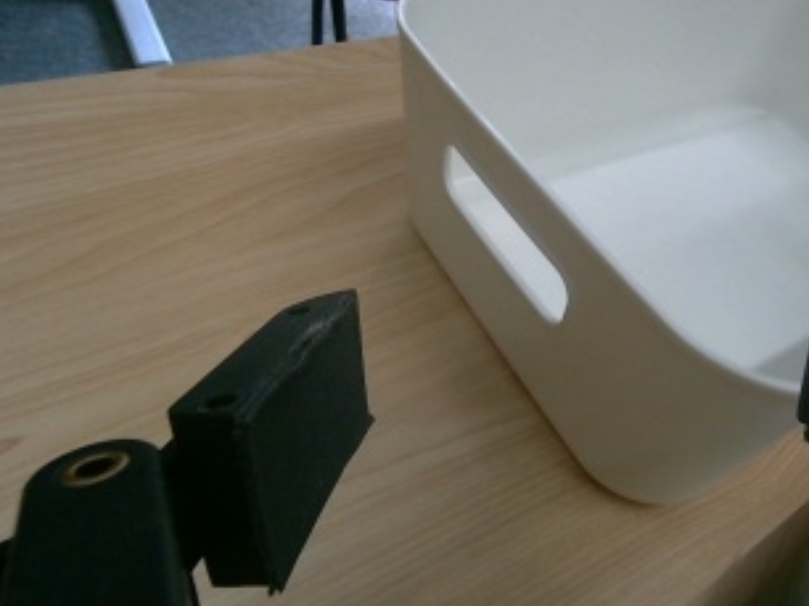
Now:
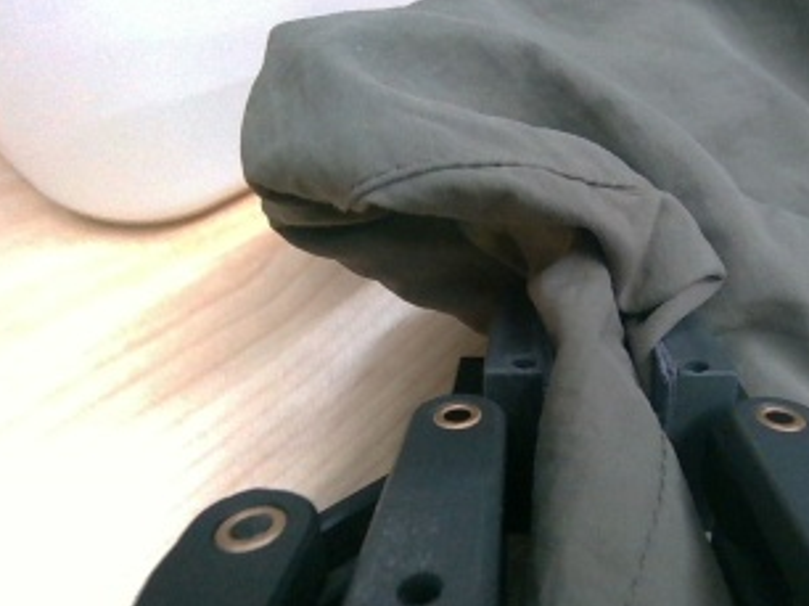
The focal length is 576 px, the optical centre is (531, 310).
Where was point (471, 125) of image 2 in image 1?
out of view
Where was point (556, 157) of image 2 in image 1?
out of view
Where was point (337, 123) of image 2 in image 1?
out of view
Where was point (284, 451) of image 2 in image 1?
out of view
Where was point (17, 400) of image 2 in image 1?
out of view
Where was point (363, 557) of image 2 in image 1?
on the gripper
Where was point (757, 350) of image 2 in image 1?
out of view
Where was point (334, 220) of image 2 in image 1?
out of view
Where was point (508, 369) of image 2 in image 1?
moved
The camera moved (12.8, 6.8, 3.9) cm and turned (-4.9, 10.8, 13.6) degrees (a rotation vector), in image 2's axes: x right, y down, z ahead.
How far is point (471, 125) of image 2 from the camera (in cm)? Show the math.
Match in image 1: out of view, so can't triangulate
Depth by eye ≈ 8.5 cm
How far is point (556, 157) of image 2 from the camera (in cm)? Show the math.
Match in image 1: out of view, so can't triangulate
Depth by eye ≈ 8.7 cm
